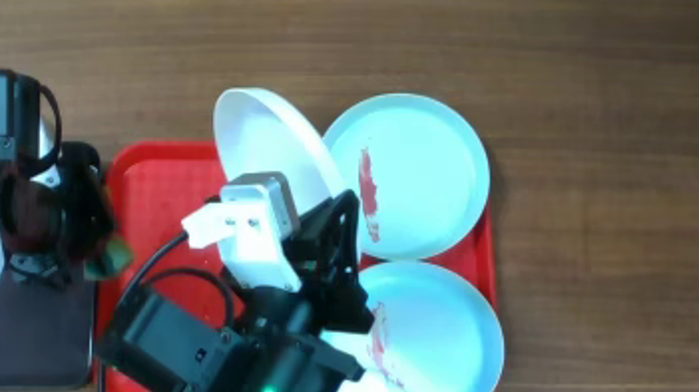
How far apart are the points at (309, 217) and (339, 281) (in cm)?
7.6
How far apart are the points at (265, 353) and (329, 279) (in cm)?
8.4
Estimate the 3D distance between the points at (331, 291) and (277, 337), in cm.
8.0
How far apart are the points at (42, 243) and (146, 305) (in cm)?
21.0
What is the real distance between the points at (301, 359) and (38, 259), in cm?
33.7
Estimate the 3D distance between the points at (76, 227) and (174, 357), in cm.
25.0
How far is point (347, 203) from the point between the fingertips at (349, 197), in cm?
1.3
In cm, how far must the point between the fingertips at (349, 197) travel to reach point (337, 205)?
2.6
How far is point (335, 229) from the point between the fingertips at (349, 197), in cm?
2.6
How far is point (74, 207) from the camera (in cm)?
74.7
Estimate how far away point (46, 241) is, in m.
0.712
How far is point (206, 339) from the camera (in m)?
0.551
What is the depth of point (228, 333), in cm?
55.7
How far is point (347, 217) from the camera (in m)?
0.664
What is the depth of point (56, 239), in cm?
72.4
